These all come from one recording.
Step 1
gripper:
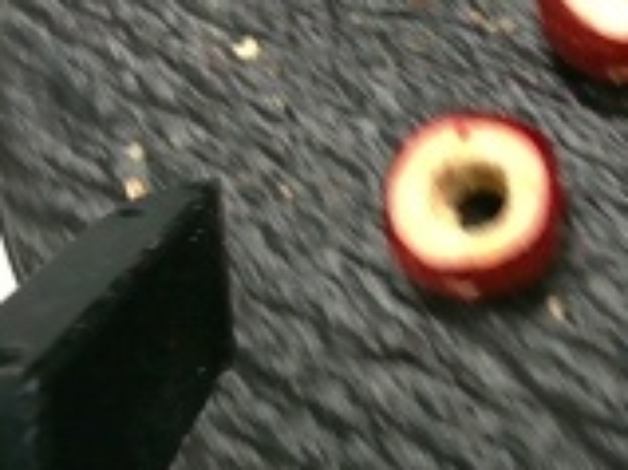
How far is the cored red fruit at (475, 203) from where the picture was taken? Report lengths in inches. roughly 5.5 inches
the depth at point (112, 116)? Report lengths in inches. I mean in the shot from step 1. roughly 7.0 inches
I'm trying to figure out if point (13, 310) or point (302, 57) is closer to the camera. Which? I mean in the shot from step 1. point (13, 310)
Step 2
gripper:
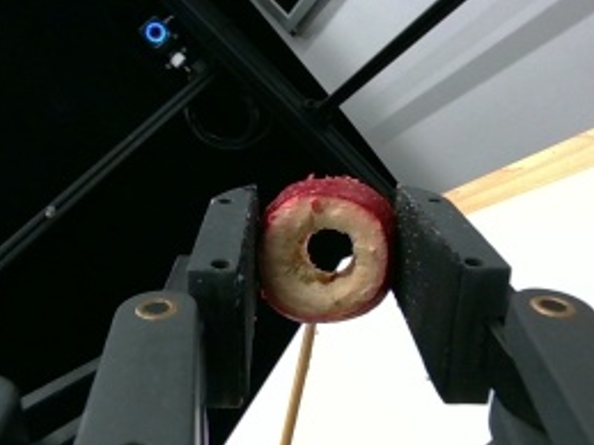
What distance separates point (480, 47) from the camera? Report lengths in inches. roughly 58.1 inches
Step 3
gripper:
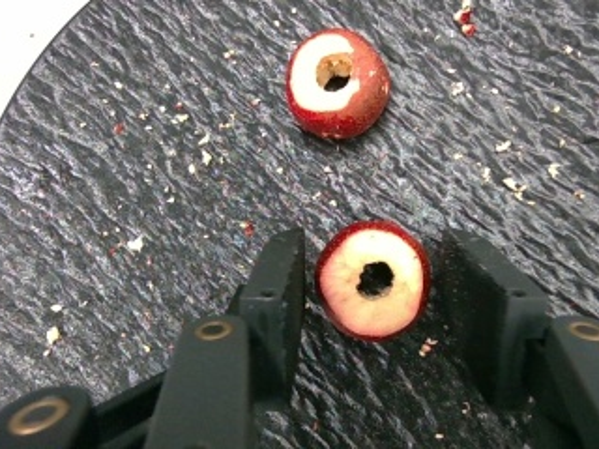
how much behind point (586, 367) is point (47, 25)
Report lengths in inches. roughly 4.5 inches
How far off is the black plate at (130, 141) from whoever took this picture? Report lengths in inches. roughly 5.4 inches
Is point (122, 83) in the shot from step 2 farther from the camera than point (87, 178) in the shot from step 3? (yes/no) yes
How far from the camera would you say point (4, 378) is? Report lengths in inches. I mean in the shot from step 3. roughly 5.0 inches
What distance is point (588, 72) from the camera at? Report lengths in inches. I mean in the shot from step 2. roughly 53.7 inches
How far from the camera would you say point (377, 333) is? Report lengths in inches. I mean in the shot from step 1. roughly 6.0 inches
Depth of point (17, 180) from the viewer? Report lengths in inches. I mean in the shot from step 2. roughly 48.5 inches
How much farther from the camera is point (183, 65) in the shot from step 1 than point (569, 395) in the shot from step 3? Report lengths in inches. 5.0 inches
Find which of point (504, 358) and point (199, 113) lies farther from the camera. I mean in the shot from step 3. point (199, 113)
